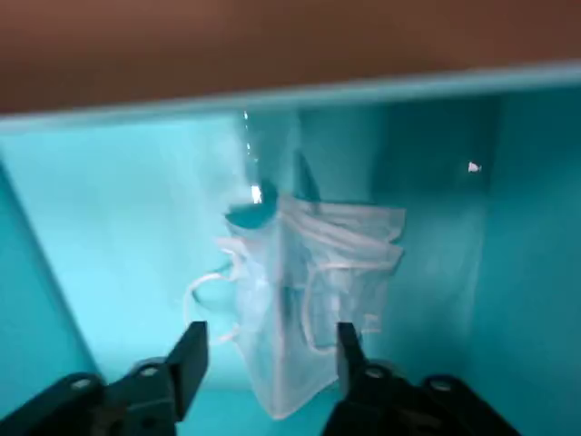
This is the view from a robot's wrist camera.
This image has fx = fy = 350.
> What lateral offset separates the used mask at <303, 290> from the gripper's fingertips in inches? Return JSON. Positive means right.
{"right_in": 0.6}
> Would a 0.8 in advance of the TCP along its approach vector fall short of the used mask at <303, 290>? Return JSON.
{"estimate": true}
